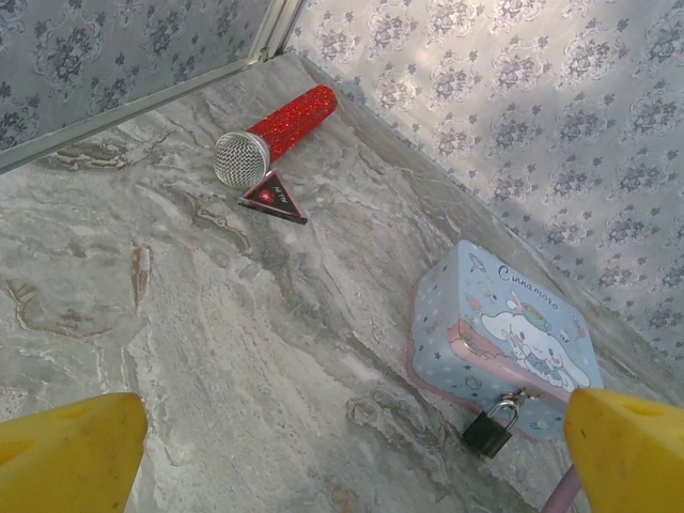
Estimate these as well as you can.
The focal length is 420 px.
Looking at this image, is the red glitter toy microphone placed to the right or the left of the padlock?
left
with the red glitter toy microphone as reference, is the padlock up or down in the image
down
Horizontally in the photo, is the path from the padlock to the black triangular tag to the right or to the left?
left
In the robot's view, is the padlock wider than 8 cm?
no
Relative to the padlock, is the black triangular tag up or down in the image?
up
